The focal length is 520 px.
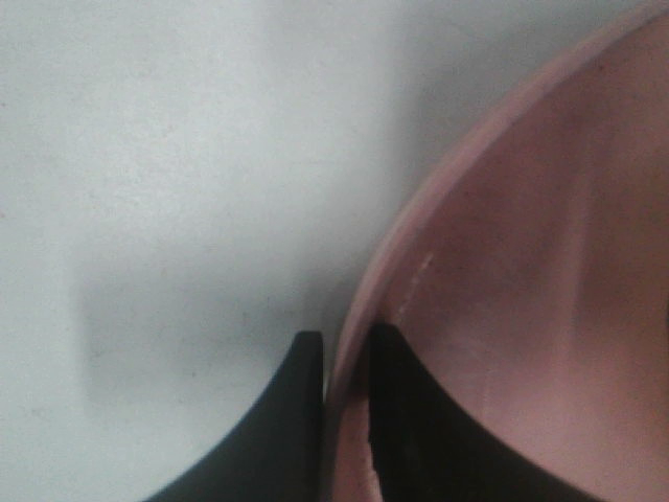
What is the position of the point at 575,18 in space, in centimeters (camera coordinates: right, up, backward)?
(4.9, 4.4, -10.8)

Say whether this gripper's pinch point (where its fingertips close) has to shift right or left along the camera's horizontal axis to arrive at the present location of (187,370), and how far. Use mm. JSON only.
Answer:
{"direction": "left", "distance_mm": 34}

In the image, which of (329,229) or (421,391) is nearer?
(421,391)

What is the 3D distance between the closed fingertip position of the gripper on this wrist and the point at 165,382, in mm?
39

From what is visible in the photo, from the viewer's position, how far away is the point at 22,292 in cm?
11.1

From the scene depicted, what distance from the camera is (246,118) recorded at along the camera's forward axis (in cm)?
10.9

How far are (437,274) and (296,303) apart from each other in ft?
0.108

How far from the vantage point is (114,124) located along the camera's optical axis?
0.107 metres

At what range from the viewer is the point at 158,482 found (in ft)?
0.416

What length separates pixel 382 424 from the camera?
0.080 meters

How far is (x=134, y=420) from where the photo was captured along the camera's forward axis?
12.3cm

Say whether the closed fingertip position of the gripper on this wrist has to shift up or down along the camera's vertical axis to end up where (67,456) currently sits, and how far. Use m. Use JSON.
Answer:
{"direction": "down", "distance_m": 0.021}

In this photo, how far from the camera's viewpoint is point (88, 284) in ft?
0.375

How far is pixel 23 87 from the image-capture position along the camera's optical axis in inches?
3.98

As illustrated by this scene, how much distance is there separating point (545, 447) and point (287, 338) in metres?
0.071

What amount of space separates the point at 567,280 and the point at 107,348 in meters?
0.106

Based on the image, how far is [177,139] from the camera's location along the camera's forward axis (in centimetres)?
10.9

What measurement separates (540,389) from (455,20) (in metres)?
0.087

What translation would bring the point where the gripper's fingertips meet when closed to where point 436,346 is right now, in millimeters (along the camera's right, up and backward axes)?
(24, 4, -2)

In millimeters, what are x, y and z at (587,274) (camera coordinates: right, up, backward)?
(58, -10, -121)

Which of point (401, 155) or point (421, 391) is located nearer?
point (421, 391)

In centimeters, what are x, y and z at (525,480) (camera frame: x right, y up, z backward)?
(2.4, -3.1, -6.7)

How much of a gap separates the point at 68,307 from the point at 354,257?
63mm
